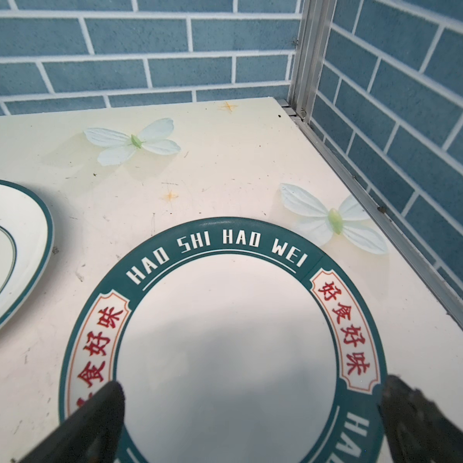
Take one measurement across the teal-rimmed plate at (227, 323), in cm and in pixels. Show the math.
Actual size ≈ 18.5 cm
Edges: (68, 340), (379, 340)
Size in the image = 379 - 68 = 311 px
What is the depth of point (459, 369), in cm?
17.4
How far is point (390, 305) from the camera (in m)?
0.200
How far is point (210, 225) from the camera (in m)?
0.213
